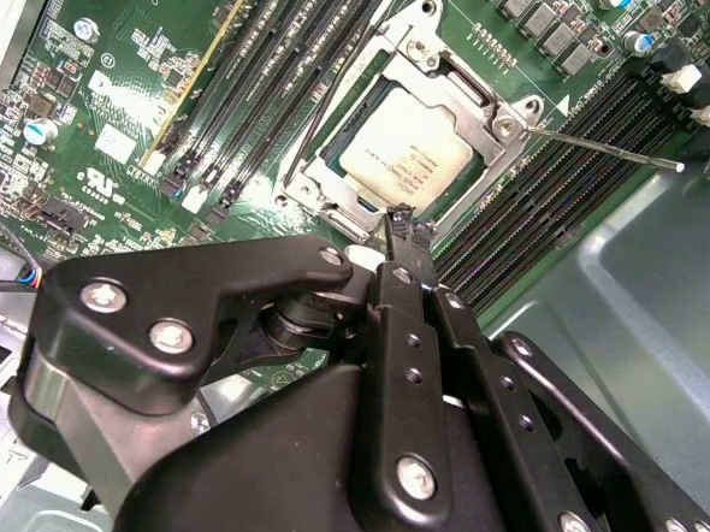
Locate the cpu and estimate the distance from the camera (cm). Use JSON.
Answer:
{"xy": [406, 159], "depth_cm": 18.9}

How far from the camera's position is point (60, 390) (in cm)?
7.1

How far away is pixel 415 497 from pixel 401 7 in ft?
0.54

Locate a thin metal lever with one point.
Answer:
(605, 146)

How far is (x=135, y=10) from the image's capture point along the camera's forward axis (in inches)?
6.69

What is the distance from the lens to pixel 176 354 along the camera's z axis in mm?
69

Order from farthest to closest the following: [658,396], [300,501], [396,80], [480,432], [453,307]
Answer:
[396,80] > [658,396] > [453,307] > [480,432] > [300,501]

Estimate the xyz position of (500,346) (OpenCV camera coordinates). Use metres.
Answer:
(0.037, 0.021, 0.122)

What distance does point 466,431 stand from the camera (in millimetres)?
89

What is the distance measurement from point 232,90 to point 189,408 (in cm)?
13.9

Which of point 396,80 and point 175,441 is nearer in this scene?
point 175,441

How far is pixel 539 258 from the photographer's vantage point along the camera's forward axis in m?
0.22

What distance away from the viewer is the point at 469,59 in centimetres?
17.9

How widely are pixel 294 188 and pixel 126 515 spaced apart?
0.516 ft

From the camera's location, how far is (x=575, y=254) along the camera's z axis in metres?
0.22

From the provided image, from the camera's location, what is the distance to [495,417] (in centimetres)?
8.5

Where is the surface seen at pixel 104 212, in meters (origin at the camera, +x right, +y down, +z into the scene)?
(-0.109, -0.023, 0.208)

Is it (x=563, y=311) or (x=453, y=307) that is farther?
(x=563, y=311)

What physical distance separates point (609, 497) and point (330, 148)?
0.489ft
